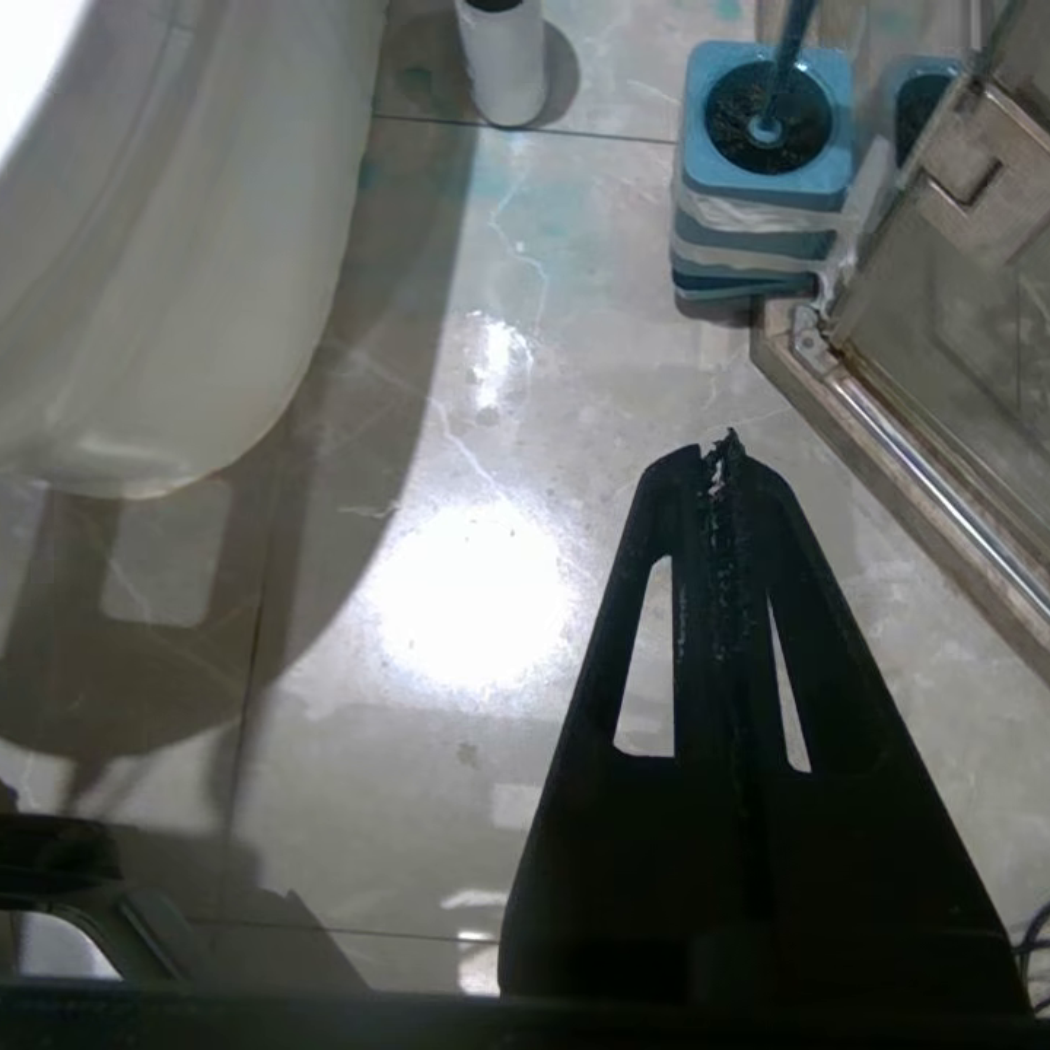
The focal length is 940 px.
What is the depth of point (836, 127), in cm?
54.0
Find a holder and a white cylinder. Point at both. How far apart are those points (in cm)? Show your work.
Holder: at (756, 185), depth ≈ 53.2 cm
White cylinder: at (499, 59), depth ≈ 65.0 cm
Difference in the image plane ≈ 20.9 cm
Depth difference = 65.0 - 53.2 = 11.8 cm
Distance = sqrt(difference in the image plane^2 + depth difference^2) = sqrt(20.9^2 + 11.8^2) = 24.0 cm
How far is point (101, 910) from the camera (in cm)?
41.4
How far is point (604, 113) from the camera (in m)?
0.72
